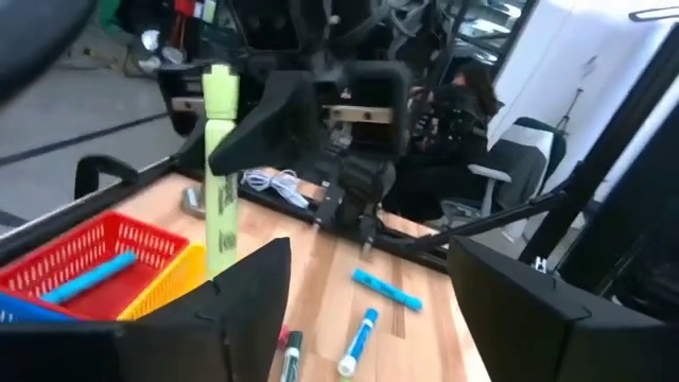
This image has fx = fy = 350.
**Question:** The yellow basket @ (180, 279) — left of the gripper or not? Answer yes or no.
**Answer:** Yes

**Question:** Quick one: is the red basket @ (111, 233) leftward of the tool tip? Answer yes or no.
**Answer:** Yes

**Question:** In a straight line, how far is the blue marker @ (350, 360) from the fingertips? Reply in plain English.
**Answer:** About 35 centimeters.

**Question:** Tell me whether the jaws would still fall short of the yellow basket @ (180, 279) once pushed 16 centimeters along their axis. Answer yes or no.
**Answer:** Yes

**Question:** camera view, up or down, to get the fingers pointed at the yellow basket @ (180, 279)
Reply in plain English.
**Answer:** It has to go down to point at the yellow basket @ (180, 279).

